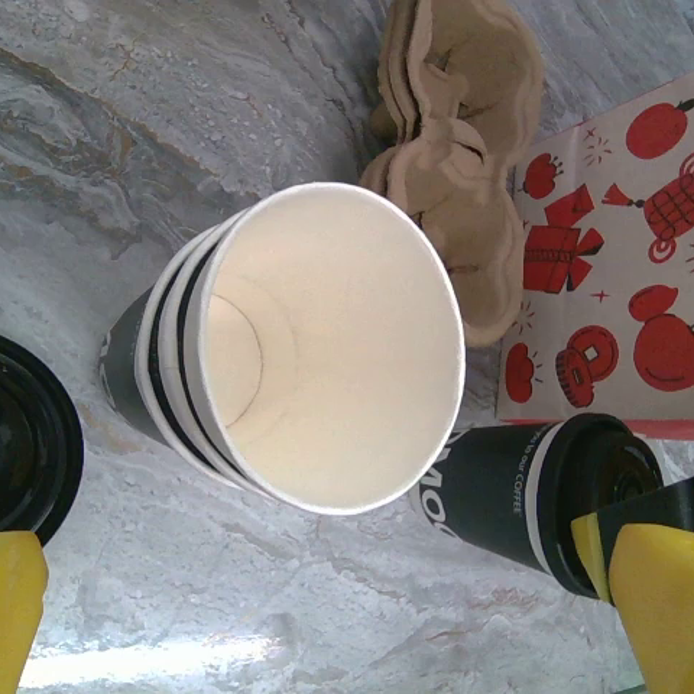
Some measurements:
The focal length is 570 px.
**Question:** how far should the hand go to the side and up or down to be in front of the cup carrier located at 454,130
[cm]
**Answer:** right 7.1; up 4.5

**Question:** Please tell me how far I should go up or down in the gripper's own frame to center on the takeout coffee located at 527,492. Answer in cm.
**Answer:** down 10.7

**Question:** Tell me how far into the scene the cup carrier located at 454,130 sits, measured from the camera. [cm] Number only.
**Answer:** 31.0

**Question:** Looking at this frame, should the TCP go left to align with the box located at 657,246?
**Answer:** no

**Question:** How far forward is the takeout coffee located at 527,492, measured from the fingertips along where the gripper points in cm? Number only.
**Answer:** 14.6

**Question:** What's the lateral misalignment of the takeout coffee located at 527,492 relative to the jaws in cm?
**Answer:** right 9.8

